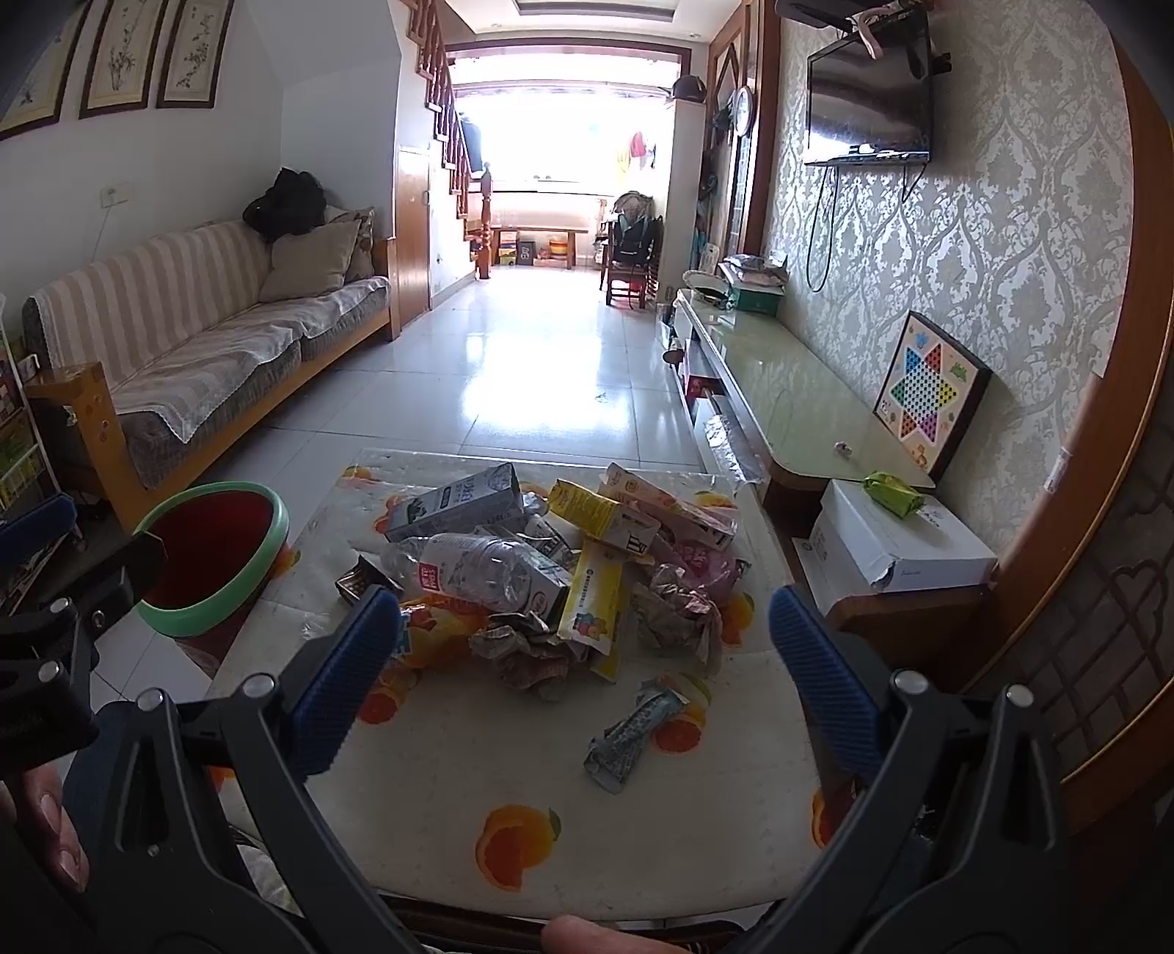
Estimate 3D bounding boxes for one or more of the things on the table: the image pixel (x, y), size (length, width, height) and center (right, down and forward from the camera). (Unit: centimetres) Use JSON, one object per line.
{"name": "crumpled silver wrapper", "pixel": [611, 756], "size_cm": [8.6, 3.8, 2.7], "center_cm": [3.4, 19.5, 30.0]}
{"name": "crumpled silver wrapper", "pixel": [522, 649], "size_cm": [7.5, 4.0, 6.8], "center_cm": [-5.0, 14.1, 33.1]}

